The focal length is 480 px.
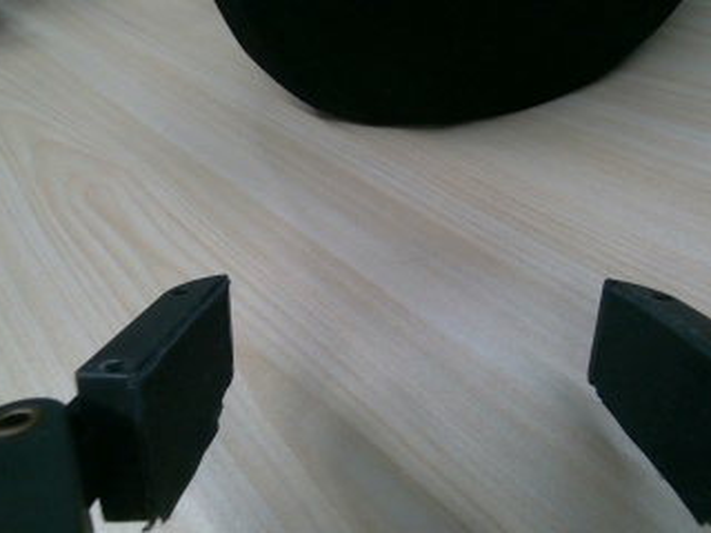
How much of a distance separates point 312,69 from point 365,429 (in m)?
0.116

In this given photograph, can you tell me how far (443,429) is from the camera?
0.111 metres

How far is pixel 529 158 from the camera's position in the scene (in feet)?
0.493

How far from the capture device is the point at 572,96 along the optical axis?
0.531ft

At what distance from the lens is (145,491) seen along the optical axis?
0.066m

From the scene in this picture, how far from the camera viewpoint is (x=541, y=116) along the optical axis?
0.160 m

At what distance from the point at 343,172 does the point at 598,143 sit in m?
0.082

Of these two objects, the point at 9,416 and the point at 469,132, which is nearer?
the point at 9,416

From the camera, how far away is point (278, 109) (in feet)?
0.629

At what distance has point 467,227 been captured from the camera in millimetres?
141

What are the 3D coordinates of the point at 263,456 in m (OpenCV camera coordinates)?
(-0.022, 0.046, 0.117)

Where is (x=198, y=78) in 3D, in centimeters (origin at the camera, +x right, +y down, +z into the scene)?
(-7.0, -8.5, 21.8)

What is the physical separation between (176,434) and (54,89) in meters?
0.239

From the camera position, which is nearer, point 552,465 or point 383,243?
point 552,465

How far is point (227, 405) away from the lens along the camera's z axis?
12.6 centimetres

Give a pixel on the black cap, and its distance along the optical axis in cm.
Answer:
[449,54], 14.7 cm

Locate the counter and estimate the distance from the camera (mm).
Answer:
(361, 292), 137 mm

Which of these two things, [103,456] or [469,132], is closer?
[103,456]

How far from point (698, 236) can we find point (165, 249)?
158mm
